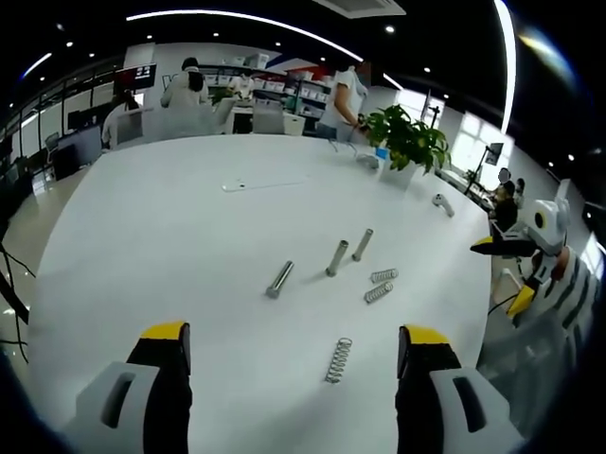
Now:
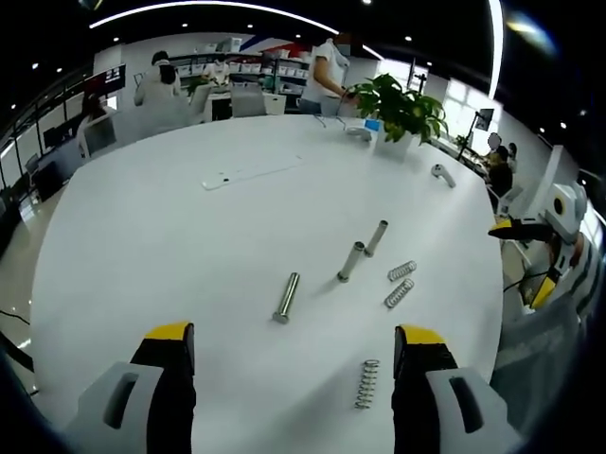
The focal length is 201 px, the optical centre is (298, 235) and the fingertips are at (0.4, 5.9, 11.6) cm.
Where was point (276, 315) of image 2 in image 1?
[269, 289]
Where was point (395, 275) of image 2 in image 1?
[377, 278]
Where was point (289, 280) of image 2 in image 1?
[284, 266]
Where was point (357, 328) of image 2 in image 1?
[337, 313]
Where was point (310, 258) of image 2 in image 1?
[304, 254]
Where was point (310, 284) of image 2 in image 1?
[301, 273]
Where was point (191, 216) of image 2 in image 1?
[208, 210]
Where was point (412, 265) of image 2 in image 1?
[394, 272]
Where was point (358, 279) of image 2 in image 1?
[344, 276]
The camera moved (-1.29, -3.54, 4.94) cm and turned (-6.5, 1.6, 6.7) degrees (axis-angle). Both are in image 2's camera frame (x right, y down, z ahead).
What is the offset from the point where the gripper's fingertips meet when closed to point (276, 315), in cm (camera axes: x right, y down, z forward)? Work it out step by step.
Match in image 1: (269, 289)
Lens distortion: small
Corrected for the turn = (269, 289) rotated by (6.5, -1.6, -6.7) degrees = (269, 269)
Parallax in y = 269 - 315 = -46 px
Pixels from centre = 269 - 235 = 34 px
Depth = (focal length * move down - pixels from centre * move ahead) / parallax = (201 * (-3.54) - 34 * 4.94) / (-46) = (-711.54 - 167.96) / (-46) = -879.5 / (-46) = 19.1 cm
Right of the camera ≈ -2.3 cm
Down from the camera ≈ 8.0 cm
From the fingertips = (right, down, depth) - fingertips = (-2.3, 8.0, 19.1) - (0.4, 5.9, 11.6) = (-2.7, 2.1, 7.5) cm
Between the fingers? no
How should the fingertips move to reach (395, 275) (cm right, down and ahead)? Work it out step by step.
Match in image 1: (377, 278)
Lens distortion: small
Corrected for the turn = (377, 278) rotated by (6.5, -1.6, -6.7) degrees = (373, 245)
Parallax in y = 245 - 275 = -30 px
Pixels from centre = 245 - 235 = 10 px
Depth = (focal length * move down - pixels from centre * move ahead) / parallax = (201 * (-3.54) - 10 * 4.94) / (-30) = (-711.54 - 49.4) / (-30) = -760.94 / (-30) = 25.4 cm
Right of the camera ≈ 13.5 cm
Down from the camera ≈ 5.6 cm
From the fingertips = (right, down, depth) - fingertips = (13.5, 5.6, 25.4) - (0.4, 5.9, 11.6) = (13.1, -0.3, 13.8) cm
Between the fingers? no
